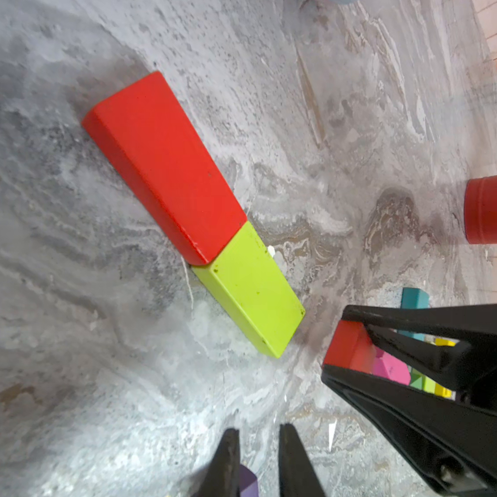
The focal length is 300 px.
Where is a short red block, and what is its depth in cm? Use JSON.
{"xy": [140, 127], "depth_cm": 9.7}
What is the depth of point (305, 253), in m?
0.18
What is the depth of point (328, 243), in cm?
19.5
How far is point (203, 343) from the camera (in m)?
0.13
